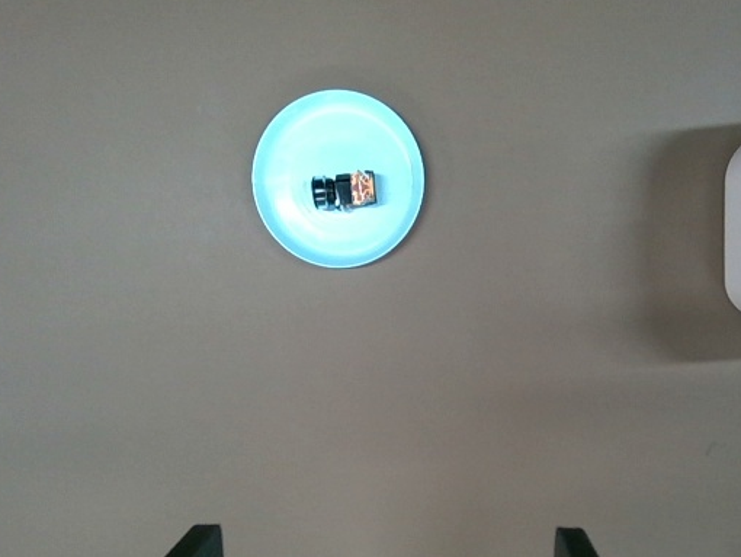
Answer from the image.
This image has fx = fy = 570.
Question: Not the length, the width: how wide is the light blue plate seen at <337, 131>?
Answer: It measures about 18.5 centimetres.

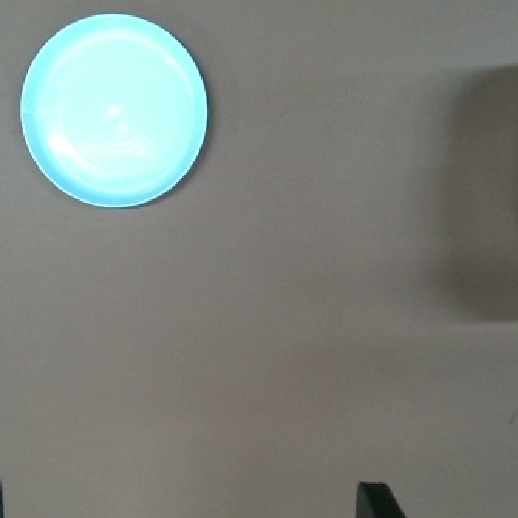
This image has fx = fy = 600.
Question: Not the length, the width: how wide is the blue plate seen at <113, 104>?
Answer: It measures about 18.4 centimetres.

